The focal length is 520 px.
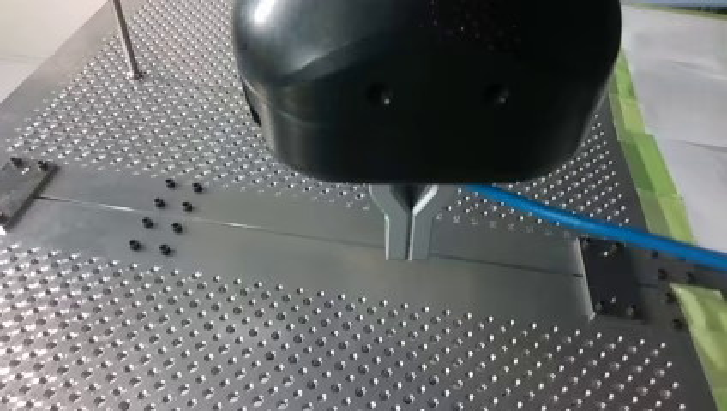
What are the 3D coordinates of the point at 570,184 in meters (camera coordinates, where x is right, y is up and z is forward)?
(0.240, 0.045, 0.625)

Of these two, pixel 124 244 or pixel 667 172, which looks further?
pixel 667 172

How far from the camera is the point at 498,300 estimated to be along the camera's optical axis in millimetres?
503

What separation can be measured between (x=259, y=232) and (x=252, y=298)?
8.3cm

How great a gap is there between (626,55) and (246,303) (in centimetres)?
73.9

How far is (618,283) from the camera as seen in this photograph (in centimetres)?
52.3

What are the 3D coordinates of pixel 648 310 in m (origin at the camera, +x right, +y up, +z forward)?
(0.271, -0.087, 0.507)

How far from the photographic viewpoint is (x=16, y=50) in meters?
1.838

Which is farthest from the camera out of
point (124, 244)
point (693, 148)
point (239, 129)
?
point (693, 148)

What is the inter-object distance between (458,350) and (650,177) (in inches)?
14.39

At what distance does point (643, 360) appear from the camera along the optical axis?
469 millimetres

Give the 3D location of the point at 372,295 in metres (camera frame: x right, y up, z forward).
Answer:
(0.003, -0.070, 0.495)

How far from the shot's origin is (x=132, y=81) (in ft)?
2.298

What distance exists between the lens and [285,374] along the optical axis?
17.12 inches

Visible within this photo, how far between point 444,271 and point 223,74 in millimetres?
430

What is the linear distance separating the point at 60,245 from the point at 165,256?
0.101 metres

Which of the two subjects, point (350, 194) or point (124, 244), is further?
point (350, 194)

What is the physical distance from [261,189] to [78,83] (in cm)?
32.0

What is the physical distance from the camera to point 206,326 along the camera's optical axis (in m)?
0.463

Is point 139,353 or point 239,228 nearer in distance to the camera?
point 139,353

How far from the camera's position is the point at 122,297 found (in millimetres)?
472

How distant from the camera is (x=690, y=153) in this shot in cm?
68.4

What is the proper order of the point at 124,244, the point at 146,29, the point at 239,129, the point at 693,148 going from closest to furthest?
1. the point at 124,244
2. the point at 239,129
3. the point at 693,148
4. the point at 146,29
